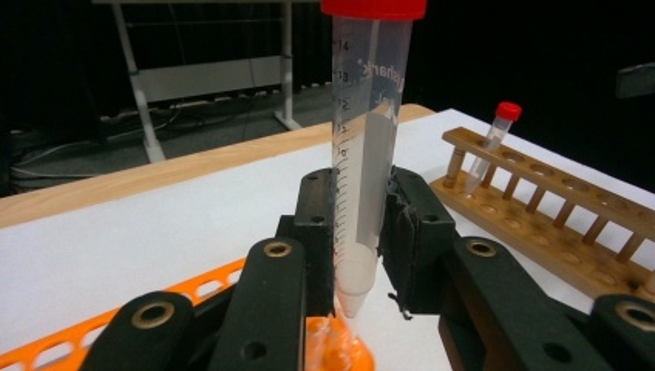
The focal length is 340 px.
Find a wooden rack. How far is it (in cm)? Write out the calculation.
Pixel: (598, 269)
Edge pixels: (531, 257), (568, 174)
Size in the image = sqrt((568 - 531)**2 + (257 - 174)**2) = 91 px
True size ~ 9.0 cm
Distance from the camera = focal length * true size / size in the image = 340 * 9.0 / 91 = 33.6 cm
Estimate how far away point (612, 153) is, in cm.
90.2
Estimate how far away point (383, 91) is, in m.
0.07
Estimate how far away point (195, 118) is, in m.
2.02
